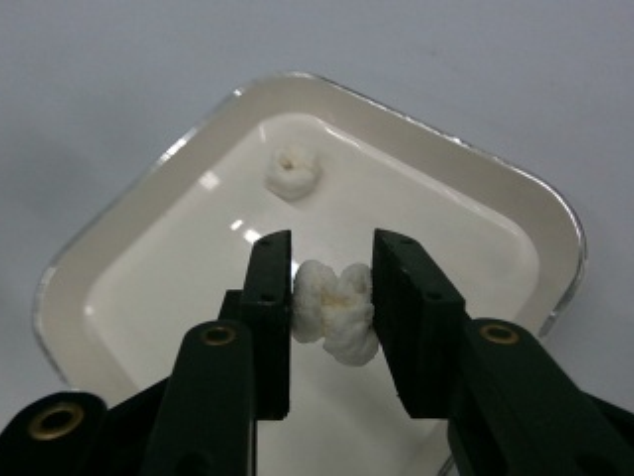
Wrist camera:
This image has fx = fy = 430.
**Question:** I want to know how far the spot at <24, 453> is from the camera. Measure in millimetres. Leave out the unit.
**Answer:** 49

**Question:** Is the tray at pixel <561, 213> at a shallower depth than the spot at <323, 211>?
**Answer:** Yes.

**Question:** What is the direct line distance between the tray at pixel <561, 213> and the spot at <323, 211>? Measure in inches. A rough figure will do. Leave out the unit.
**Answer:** 3

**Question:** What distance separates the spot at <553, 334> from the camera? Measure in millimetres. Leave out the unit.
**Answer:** 135

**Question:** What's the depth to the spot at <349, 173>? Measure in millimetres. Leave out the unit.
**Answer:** 176

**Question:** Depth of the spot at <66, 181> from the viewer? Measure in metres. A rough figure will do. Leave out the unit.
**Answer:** 0.21

